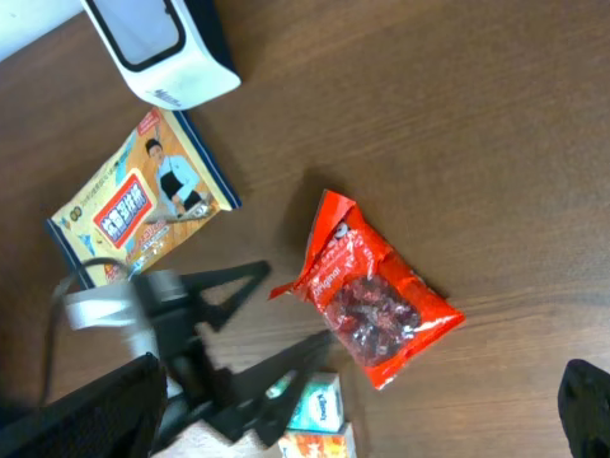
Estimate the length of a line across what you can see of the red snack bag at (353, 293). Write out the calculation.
Real size ≈ 13.1 cm
Endpoints: (309, 247), (412, 355)
Apparent size = √((412 - 309)² + (355 - 247)²) = 149 px
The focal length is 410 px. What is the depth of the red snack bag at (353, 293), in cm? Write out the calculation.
Distance = focal length × real size / apparent size = 410 × 13.1 / 149 = 36.0 cm
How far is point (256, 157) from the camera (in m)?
0.41
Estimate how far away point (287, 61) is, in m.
0.38
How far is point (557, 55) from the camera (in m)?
0.32
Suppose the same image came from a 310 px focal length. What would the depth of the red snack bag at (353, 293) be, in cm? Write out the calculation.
Distance = focal length × real size / apparent size = 310 × 13.1 / 149 = 27.3 cm
